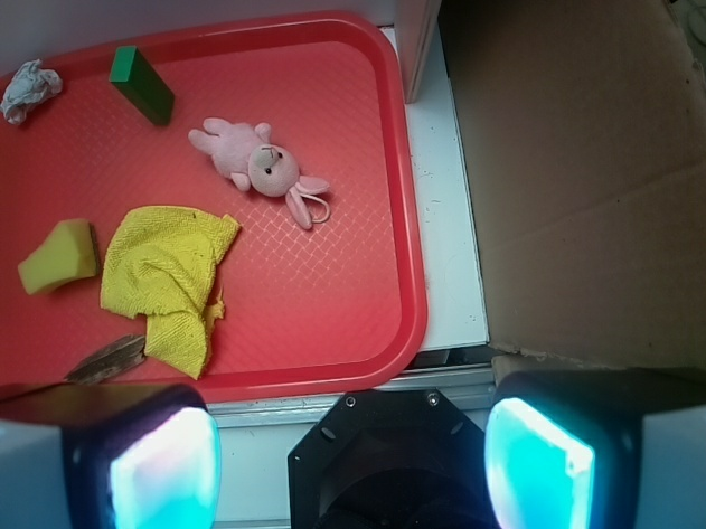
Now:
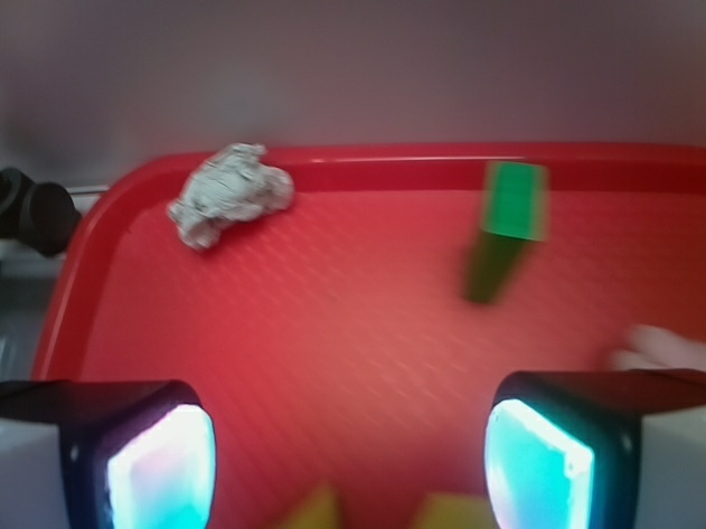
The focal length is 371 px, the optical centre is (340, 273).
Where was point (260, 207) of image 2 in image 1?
[43, 93]
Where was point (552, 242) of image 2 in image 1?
[199, 87]
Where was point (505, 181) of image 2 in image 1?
[122, 57]
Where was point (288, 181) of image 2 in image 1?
[56, 76]
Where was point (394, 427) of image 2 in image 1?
[121, 194]
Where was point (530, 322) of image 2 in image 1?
[185, 131]
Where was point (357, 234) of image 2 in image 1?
[101, 100]
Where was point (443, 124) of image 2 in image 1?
[131, 28]
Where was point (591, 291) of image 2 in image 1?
[216, 111]
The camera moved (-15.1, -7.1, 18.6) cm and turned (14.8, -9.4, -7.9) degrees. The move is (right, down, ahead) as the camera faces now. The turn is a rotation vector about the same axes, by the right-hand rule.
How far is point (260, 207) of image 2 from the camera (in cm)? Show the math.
In image 1: (43, 93)
Lens distortion: too large to triangulate
Depth ≈ 19.1 cm
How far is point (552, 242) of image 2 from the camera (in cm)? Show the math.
In image 1: (199, 87)
Lens distortion: small
Corrected for the turn = (199, 87) rotated by (-14.8, 9.4, 7.9) degrees = (291, 189)
Shift in x = 291 - 552 = -261 px
Pixels from centre = 291 - 340 = -49 px
Depth = (focal length * move right - pixels from centre * move ahead) / shift = (371 * (-15.1) - (-49) * 18.6) / (-261) = (-5602.1 - (-911.4)) / (-261) = -4690.7 / (-261) = 18.0 cm
